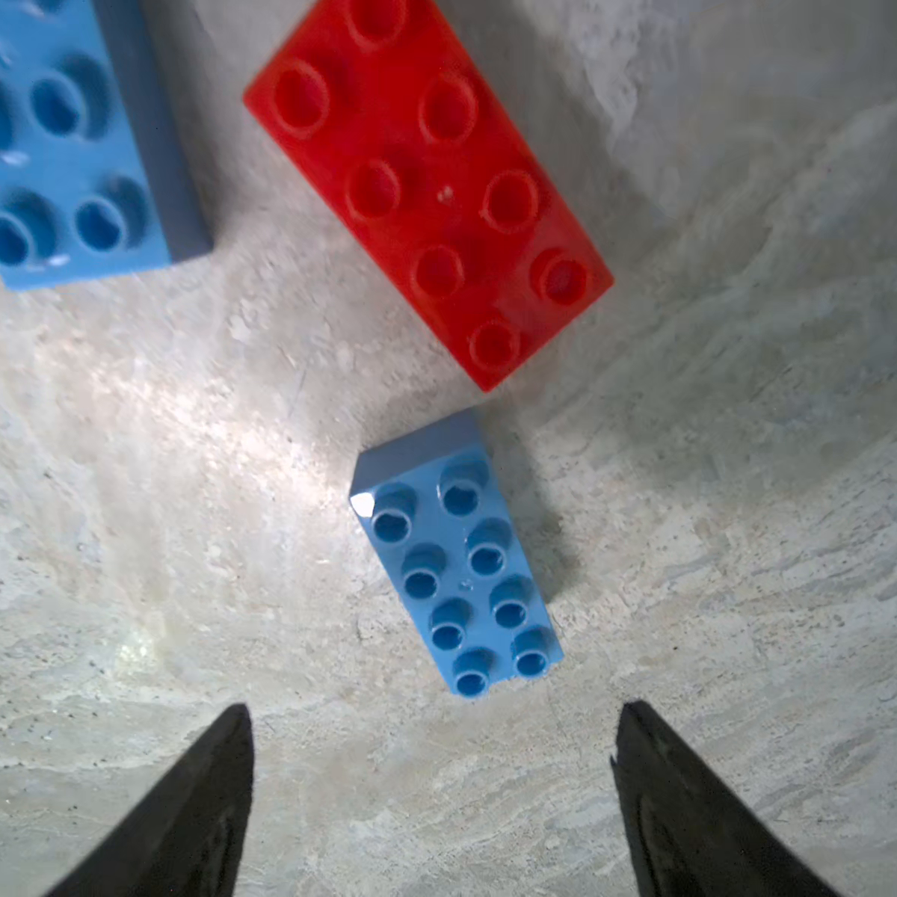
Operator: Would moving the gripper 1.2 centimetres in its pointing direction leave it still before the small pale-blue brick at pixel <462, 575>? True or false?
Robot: true
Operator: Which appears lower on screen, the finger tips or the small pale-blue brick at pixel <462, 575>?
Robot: the finger tips
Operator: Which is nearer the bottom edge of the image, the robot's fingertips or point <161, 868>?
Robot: point <161, 868>
